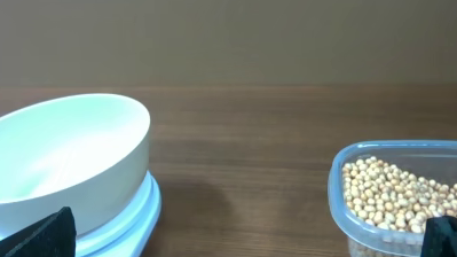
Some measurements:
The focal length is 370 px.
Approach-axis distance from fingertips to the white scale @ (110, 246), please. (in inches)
Something like 6.1 inches.
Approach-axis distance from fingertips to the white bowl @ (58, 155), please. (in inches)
Something like 10.0 inches.
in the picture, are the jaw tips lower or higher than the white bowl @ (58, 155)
In the picture, the jaw tips appear lower than the white bowl @ (58, 155).
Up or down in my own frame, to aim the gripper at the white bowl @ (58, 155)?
Shift down.
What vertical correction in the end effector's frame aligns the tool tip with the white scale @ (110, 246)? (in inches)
Move the gripper 6.6 inches down.
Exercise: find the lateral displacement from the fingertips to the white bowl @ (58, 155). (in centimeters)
My estimate is 20.8 centimeters left.
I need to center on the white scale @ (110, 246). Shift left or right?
It's left for the white scale @ (110, 246).
